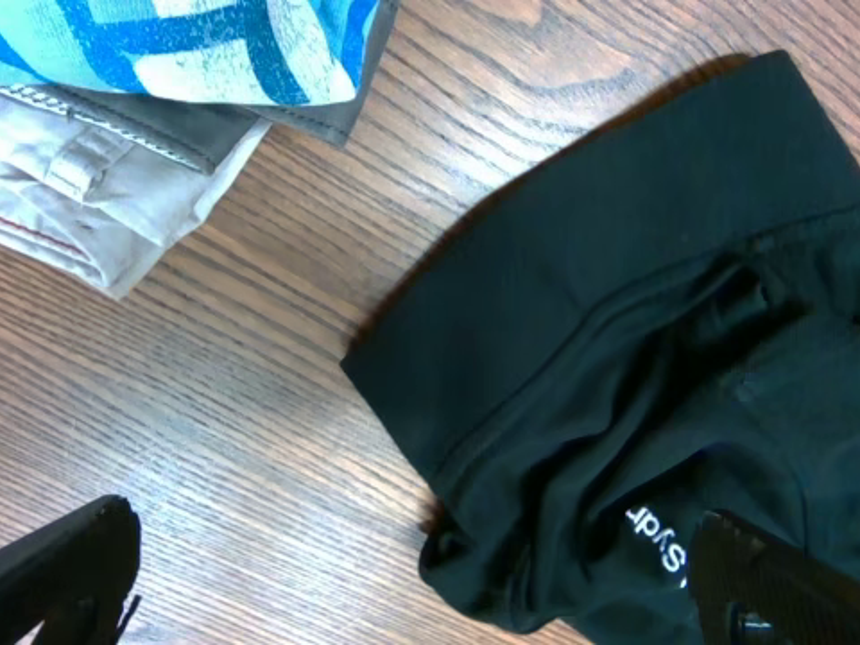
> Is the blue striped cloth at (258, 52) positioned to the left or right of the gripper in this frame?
I'm going with left.
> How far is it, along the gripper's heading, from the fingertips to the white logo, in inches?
About 3.2 inches, forward only.
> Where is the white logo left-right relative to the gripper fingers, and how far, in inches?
Probably 3.2 inches to the right.
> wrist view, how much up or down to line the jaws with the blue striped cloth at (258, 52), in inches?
Go 2.8 inches up.
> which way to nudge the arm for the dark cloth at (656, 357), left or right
Right, no doubt.
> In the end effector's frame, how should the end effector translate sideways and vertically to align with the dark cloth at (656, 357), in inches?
Shift 3.5 inches to the right and 1.3 inches down.
